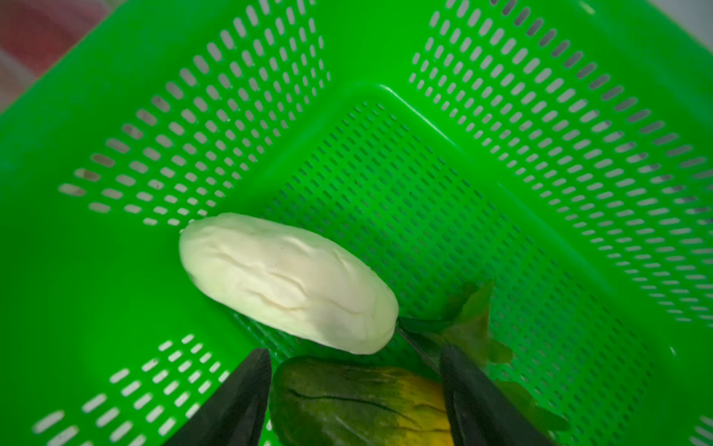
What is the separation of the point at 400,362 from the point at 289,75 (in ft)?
0.592

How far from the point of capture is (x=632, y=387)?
0.172 metres

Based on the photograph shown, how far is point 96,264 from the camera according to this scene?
113 mm

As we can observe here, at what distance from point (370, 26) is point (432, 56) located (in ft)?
0.134

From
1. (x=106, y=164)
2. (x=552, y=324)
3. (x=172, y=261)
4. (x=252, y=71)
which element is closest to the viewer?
(x=106, y=164)

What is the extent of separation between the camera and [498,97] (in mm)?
145

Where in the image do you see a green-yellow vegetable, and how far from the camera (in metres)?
(359, 402), 0.129 metres

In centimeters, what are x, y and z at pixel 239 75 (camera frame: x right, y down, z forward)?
(-5.3, -6.2, 11.8)

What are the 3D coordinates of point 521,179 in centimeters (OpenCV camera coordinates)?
(11.5, -2.3, 17.0)

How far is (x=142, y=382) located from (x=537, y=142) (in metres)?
0.238

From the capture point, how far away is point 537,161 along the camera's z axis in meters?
0.155

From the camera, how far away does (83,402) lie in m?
0.095

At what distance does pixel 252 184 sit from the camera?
168mm

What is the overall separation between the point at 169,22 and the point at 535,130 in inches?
7.08

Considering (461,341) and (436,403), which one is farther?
(461,341)

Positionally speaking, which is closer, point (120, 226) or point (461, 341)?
point (120, 226)

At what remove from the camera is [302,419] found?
0.126 metres

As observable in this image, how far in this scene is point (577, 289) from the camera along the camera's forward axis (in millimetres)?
179
